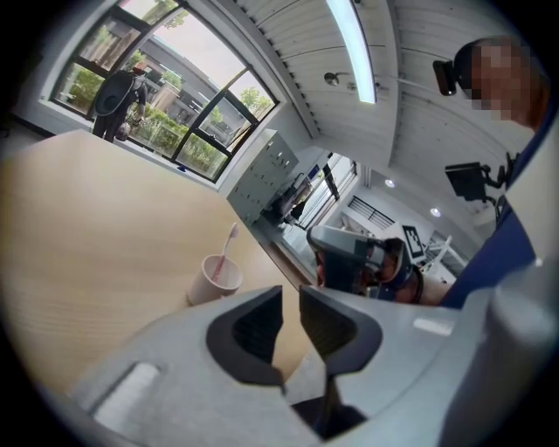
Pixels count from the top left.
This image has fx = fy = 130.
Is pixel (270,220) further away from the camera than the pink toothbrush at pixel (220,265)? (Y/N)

Y

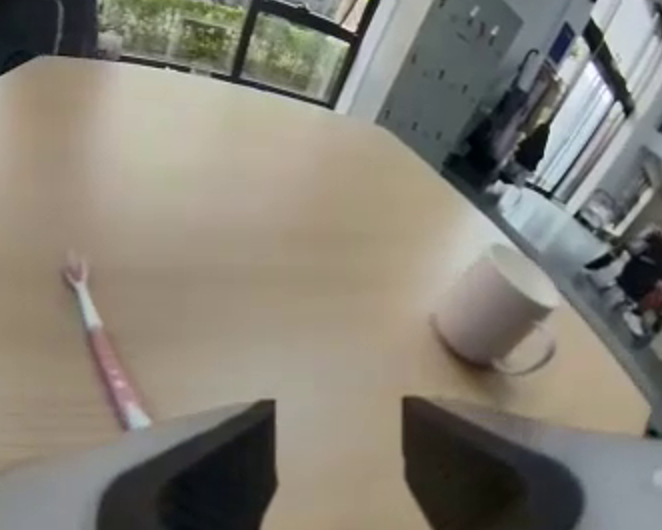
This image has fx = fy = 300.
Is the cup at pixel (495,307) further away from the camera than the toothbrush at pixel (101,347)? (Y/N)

Y

